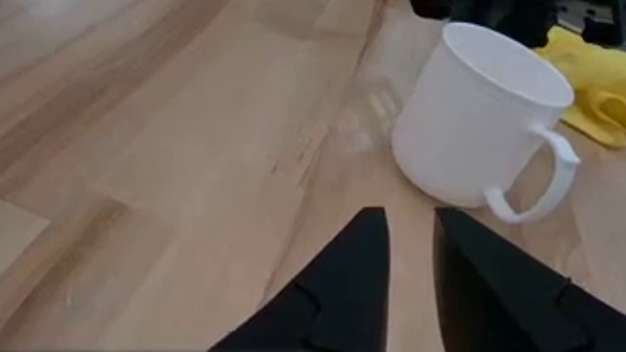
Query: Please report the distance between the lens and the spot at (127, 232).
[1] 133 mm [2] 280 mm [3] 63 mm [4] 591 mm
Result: [2]
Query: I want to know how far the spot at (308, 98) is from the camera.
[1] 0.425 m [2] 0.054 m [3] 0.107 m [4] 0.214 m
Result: [1]
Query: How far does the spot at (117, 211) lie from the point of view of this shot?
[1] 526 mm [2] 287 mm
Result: [2]
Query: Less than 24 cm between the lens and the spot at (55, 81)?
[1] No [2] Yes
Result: [1]
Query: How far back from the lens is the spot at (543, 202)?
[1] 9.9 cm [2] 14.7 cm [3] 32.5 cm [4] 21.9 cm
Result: [3]
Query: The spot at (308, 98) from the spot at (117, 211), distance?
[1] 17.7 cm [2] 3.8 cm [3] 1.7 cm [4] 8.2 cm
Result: [1]
